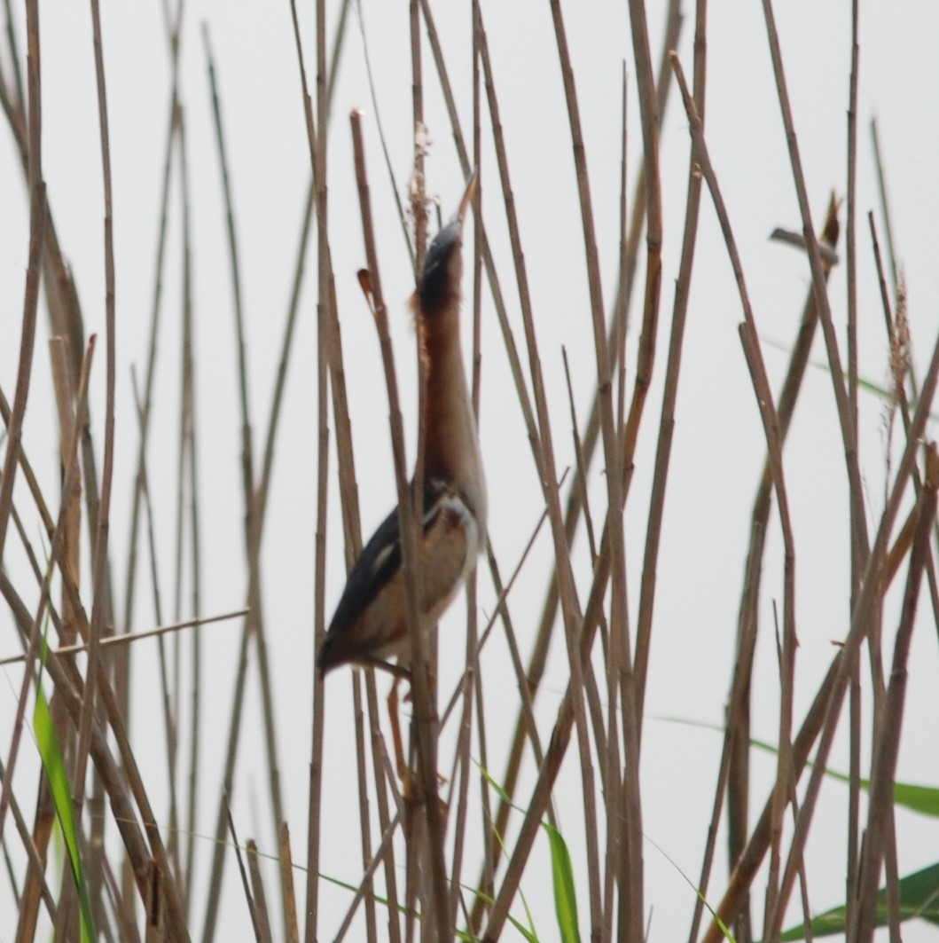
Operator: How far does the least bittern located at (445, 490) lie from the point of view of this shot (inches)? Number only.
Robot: 49.1
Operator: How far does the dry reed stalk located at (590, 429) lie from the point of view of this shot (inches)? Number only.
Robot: 57.2
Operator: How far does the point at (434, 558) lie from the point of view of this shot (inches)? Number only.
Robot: 48.6
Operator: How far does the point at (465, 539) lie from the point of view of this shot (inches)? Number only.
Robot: 48.9
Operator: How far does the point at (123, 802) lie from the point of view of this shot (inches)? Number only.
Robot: 49.9
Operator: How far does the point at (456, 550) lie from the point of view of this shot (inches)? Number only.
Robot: 48.8
